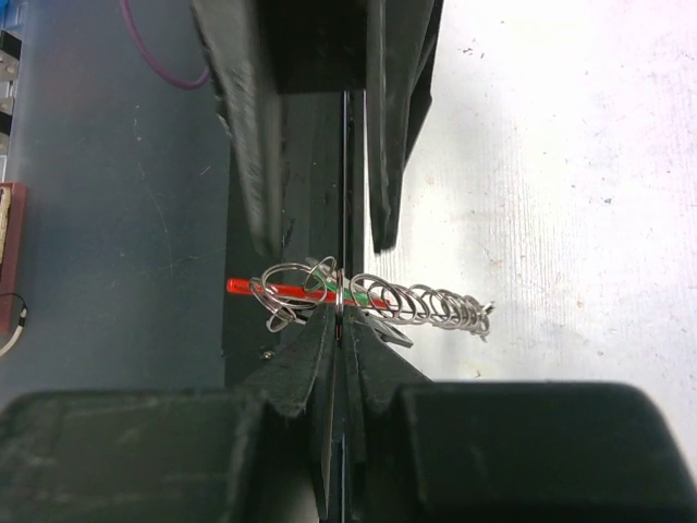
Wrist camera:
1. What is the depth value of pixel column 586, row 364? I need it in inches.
14.1 in
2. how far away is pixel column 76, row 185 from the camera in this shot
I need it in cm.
56.5 cm
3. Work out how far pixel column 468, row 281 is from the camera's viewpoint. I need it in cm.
39.8 cm
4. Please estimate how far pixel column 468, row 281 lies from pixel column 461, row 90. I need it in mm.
191 mm
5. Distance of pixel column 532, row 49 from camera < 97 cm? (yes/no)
Yes
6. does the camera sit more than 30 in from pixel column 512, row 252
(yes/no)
No
